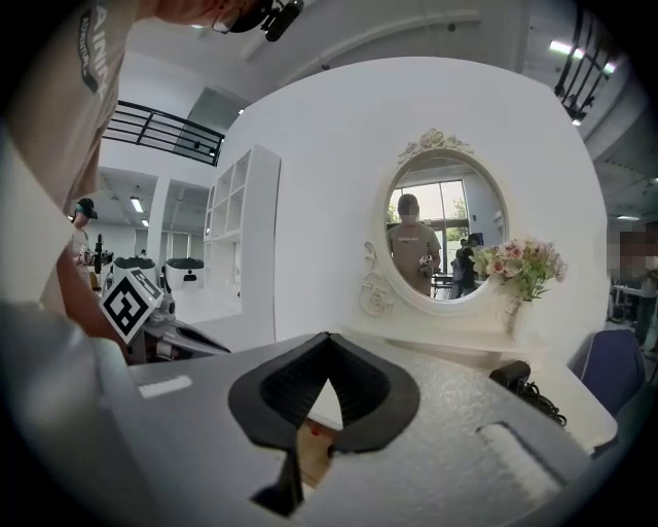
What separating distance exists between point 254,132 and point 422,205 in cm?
205.5

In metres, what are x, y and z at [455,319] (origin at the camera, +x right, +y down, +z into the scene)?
(0.437, 0.203, 0.428)

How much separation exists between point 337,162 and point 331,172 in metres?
0.064

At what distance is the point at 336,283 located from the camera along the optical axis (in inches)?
28.99

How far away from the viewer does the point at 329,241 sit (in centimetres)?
76.6

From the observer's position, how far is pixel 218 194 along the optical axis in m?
1.251

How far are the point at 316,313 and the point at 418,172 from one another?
0.817m

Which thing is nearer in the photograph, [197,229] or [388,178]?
[388,178]

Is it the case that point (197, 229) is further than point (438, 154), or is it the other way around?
point (197, 229)

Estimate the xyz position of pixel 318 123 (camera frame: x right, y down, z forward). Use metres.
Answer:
(-0.069, -0.925, 0.847)

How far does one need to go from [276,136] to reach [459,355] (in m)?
1.874

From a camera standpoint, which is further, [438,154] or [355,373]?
[438,154]

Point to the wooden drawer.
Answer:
(312, 453)

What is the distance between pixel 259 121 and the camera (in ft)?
4.668

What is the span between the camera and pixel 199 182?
214.3 centimetres

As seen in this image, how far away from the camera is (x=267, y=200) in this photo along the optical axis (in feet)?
3.300

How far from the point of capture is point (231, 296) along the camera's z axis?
110.5 centimetres

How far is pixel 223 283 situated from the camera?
4.478ft
